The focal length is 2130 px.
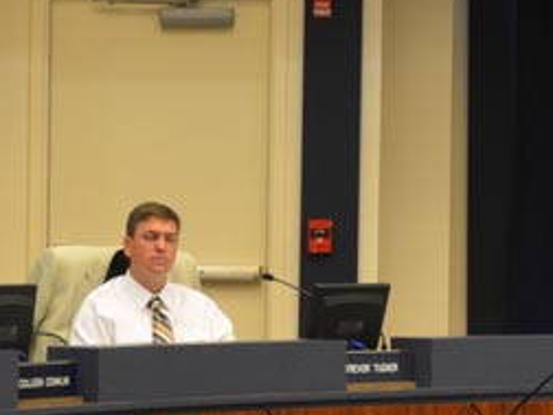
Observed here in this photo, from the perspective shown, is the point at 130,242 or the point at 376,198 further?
the point at 376,198

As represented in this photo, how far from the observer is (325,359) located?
615cm

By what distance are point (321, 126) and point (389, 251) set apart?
2.78 ft

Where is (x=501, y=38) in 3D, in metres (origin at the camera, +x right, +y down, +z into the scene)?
(1.08, -0.82, 10.29)

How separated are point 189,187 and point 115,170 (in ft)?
1.14

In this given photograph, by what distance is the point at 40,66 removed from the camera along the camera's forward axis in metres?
9.54

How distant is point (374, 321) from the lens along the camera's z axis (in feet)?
22.2

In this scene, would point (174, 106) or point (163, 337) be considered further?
point (174, 106)

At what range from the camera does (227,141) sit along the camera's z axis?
9.46 metres

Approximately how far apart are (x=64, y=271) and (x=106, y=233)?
2.02m

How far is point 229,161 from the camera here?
946cm

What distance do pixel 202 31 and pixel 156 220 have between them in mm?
2705

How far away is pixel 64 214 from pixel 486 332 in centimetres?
213

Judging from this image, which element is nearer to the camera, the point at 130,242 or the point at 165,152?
the point at 130,242

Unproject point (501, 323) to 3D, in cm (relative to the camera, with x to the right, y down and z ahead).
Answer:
(109, 56, 1028)

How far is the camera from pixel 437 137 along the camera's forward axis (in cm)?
988

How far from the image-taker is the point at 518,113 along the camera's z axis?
10.4 meters

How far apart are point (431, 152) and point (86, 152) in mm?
1593

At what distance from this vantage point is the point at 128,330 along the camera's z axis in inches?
271

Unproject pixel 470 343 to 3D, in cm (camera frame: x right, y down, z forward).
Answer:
(58, 41, 639)

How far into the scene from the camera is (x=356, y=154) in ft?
30.7
